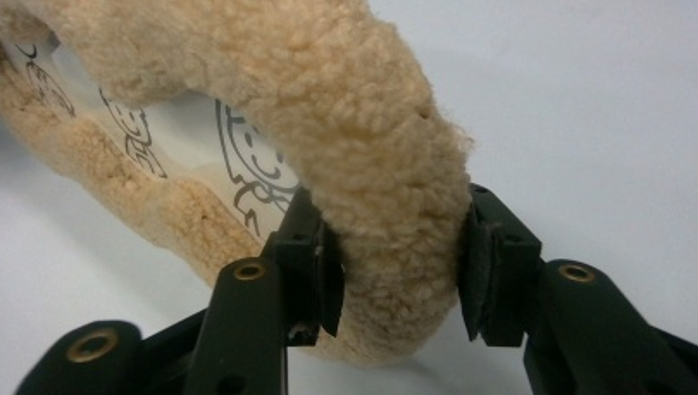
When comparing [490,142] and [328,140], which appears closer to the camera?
[328,140]

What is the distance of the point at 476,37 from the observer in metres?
0.256

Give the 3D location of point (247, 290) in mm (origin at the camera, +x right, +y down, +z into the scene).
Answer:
(-18, 16, 66)

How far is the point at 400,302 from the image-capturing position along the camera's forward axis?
83mm

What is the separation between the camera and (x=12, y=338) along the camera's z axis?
170 mm

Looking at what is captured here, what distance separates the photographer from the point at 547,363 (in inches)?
2.57

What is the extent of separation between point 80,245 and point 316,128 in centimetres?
18.7

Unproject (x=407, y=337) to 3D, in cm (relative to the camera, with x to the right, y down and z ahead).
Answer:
(1.4, 3.3, 8.7)

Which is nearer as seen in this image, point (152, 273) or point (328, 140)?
point (328, 140)

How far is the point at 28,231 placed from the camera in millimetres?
204

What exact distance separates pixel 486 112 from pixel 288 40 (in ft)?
0.570

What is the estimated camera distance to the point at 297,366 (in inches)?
5.90

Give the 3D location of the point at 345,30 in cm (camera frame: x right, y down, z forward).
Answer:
(-0.1, -3.1, 6.8)

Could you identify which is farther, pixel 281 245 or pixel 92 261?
pixel 92 261

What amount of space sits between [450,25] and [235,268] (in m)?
0.258

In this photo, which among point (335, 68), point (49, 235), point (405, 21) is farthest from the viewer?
point (405, 21)

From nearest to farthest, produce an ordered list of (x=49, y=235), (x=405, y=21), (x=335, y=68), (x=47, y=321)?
(x=335, y=68) → (x=47, y=321) → (x=49, y=235) → (x=405, y=21)

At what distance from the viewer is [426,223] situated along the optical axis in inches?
3.08

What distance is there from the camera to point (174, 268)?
0.181 m

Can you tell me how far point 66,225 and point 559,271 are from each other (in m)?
0.236

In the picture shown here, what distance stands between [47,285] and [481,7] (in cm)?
32.2

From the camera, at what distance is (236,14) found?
69mm

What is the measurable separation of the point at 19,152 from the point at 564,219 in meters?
0.323
